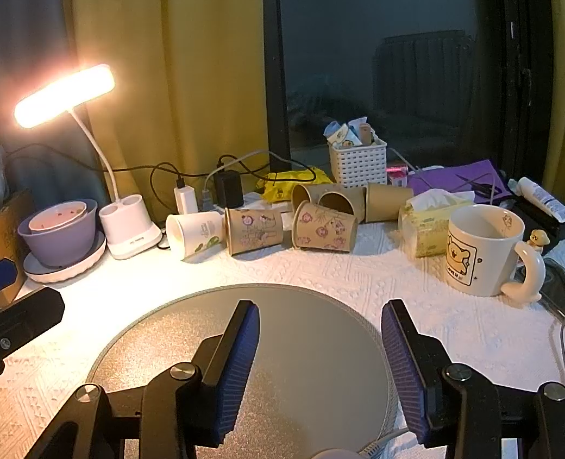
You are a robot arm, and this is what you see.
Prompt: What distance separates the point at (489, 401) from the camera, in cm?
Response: 5.9 centimetres from the camera.

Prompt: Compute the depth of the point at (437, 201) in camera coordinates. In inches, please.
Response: The depth is 17.8 inches.

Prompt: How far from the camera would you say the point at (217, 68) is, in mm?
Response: The depth is 533 millimetres.

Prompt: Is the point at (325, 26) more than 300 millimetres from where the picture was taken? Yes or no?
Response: Yes

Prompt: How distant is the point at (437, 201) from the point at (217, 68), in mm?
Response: I'd say 427 millimetres.

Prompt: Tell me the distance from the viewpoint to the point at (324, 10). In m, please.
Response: Its depth is about 0.682 metres.

